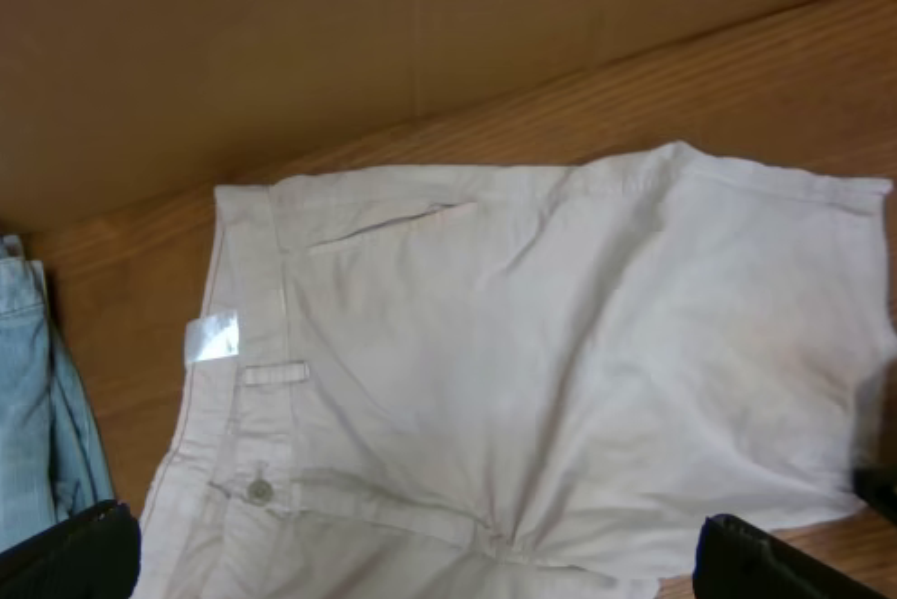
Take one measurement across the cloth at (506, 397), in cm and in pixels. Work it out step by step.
True span ≈ 50.7 cm
Edges: (185, 402), (878, 393)
Span in the image = √((878 - 185)² + (402 - 393)²) = 693 px
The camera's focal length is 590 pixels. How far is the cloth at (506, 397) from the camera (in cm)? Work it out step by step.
Distance from the camera = focal length · true span / span in the image = 590 · 50.7 / 693 = 43.2 cm
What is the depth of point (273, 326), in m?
0.455
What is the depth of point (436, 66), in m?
0.423
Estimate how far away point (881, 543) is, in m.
0.392
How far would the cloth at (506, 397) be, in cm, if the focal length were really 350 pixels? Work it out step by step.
Distance from the camera = focal length · true span / span in the image = 350 · 50.7 / 693 = 25.6 cm
